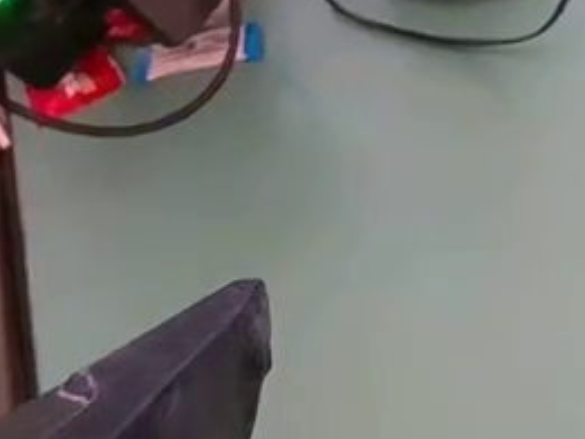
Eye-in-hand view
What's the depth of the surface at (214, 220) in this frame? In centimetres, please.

46.3 cm

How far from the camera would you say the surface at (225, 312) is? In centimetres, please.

9.4 cm

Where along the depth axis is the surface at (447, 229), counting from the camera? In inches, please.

15.9 in

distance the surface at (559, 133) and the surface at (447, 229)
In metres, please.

0.086 m

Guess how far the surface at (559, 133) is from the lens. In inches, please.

15.9 in

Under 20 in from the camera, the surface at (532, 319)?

Yes

